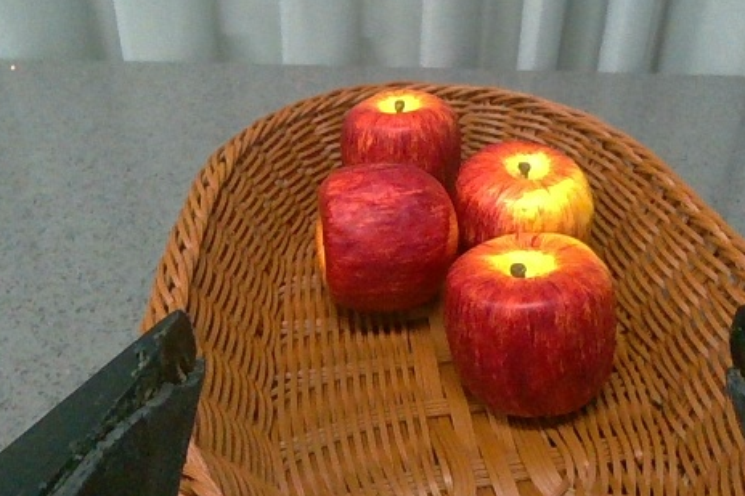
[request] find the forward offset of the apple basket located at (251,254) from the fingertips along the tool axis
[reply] 17.9 centimeters
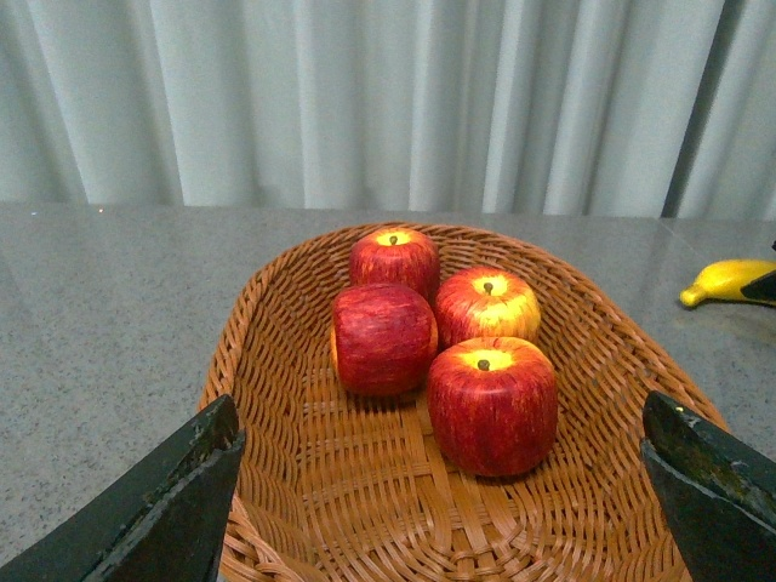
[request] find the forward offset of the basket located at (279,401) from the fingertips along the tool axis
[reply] 13.6 centimeters
